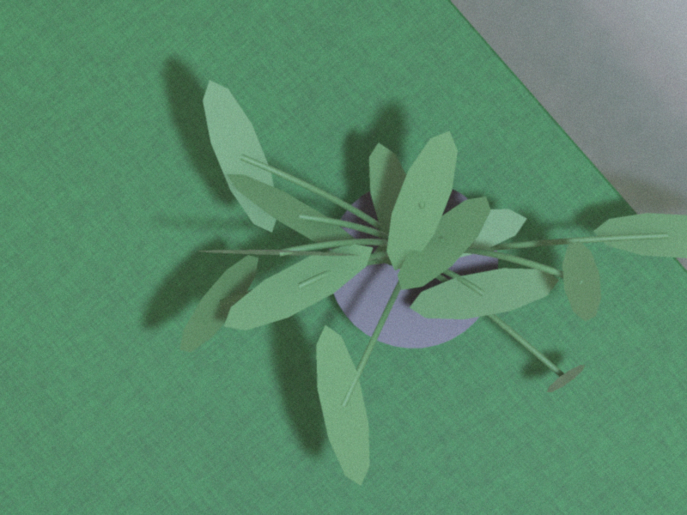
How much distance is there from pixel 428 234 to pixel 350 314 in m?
0.28

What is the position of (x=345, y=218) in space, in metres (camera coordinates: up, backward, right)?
(0.027, -1.920, 0.002)

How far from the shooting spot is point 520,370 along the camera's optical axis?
201.8cm

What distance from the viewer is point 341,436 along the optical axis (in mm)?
1649

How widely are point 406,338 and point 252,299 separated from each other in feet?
0.92

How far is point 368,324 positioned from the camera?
6.278 ft

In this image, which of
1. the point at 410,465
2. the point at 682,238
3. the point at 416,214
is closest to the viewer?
the point at 416,214

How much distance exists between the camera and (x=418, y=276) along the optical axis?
1.64 meters

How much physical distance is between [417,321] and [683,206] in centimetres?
52.3

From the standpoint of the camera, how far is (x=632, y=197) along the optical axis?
2.56 metres

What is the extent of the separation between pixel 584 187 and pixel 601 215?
0.94 inches

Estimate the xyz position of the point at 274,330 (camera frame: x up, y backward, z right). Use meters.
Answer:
(-0.053, -2.020, -0.051)

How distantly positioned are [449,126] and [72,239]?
290 mm

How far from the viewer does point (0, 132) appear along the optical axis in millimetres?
2033

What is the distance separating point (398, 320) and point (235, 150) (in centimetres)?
26.4

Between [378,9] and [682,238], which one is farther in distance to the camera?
[378,9]

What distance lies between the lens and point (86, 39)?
203.9 cm

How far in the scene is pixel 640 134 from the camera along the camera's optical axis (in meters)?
2.30

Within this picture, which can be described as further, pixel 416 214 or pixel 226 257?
pixel 226 257

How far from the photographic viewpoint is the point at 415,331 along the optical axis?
191.3 centimetres

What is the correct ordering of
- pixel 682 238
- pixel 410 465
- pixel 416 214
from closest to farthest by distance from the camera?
1. pixel 416 214
2. pixel 682 238
3. pixel 410 465

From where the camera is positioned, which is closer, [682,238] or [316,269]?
[316,269]

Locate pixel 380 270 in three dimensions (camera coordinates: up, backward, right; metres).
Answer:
(-0.009, -1.917, 0.026)
